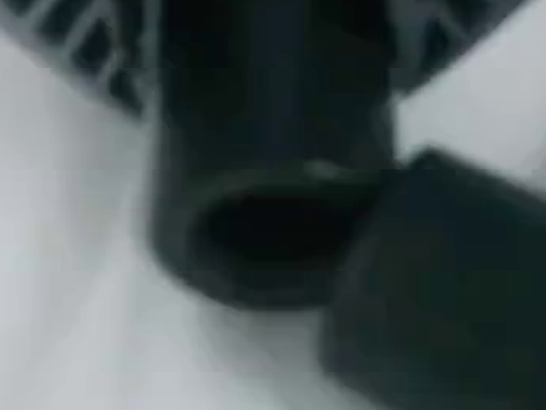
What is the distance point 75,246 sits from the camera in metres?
0.150

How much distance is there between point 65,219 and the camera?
15.0 cm

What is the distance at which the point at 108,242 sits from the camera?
0.150 meters

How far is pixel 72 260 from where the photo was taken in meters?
0.151
